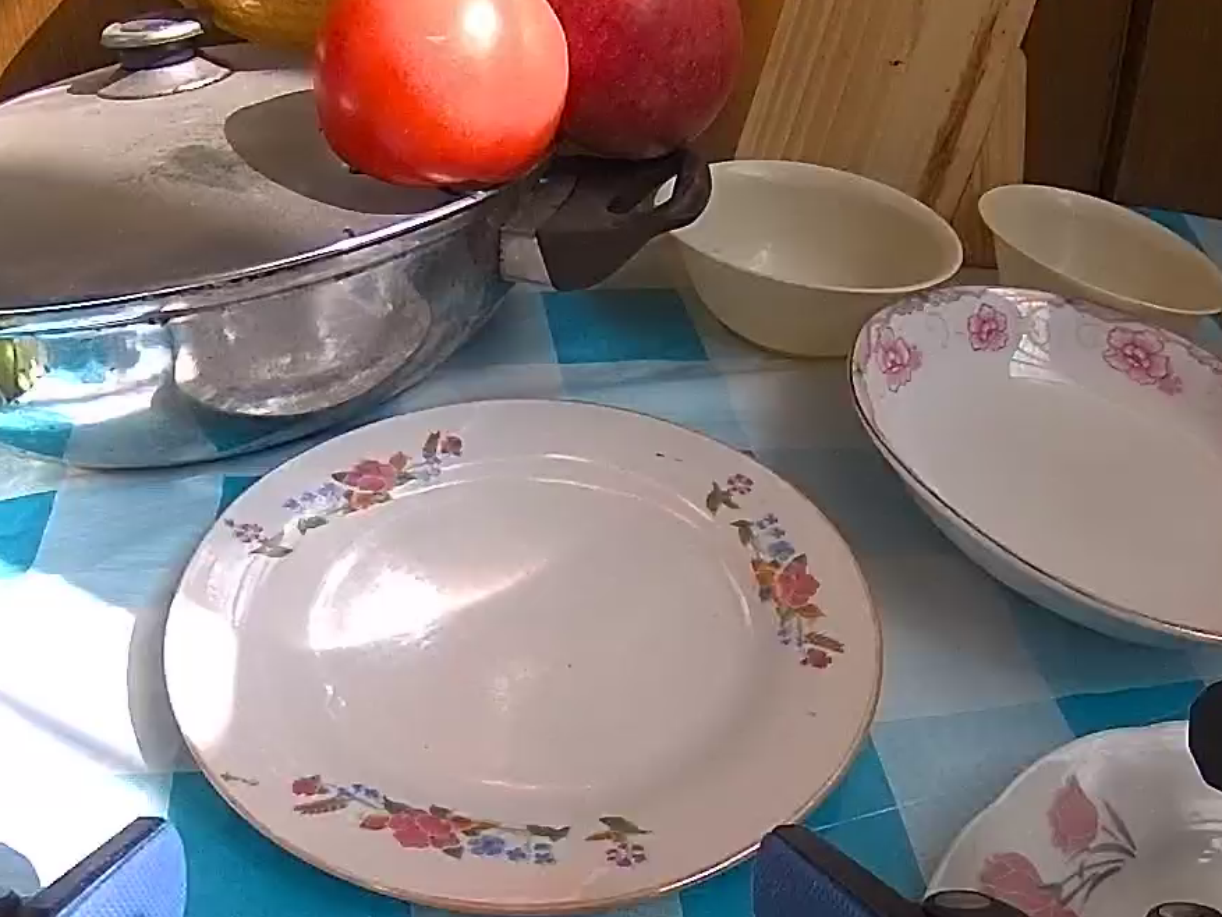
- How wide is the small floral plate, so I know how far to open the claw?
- My estimate is 17.1 cm.
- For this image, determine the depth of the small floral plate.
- About 25.3 cm.
